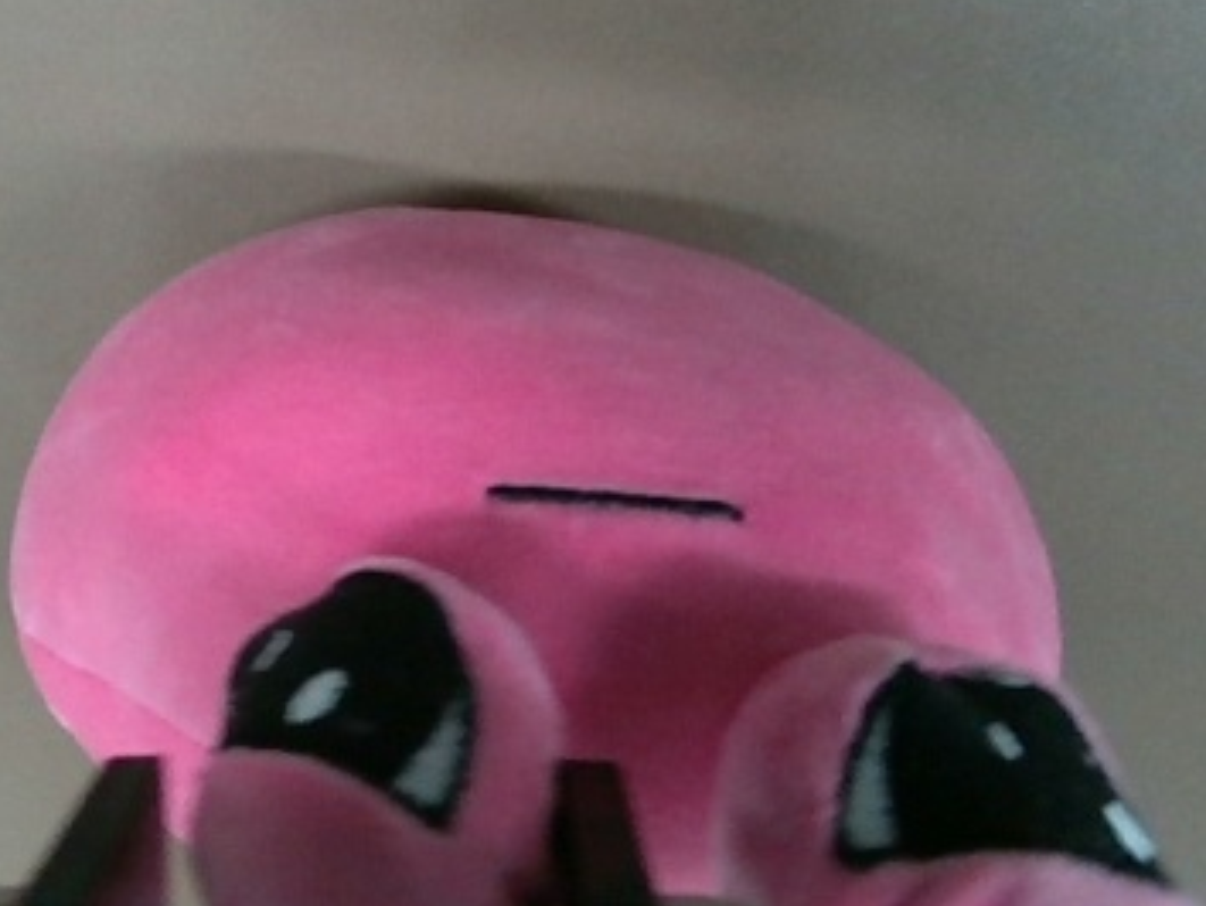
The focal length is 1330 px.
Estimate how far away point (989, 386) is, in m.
0.313
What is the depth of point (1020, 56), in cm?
28.3
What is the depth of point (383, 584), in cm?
16.5
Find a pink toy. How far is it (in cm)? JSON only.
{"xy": [417, 509], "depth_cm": 18.6}
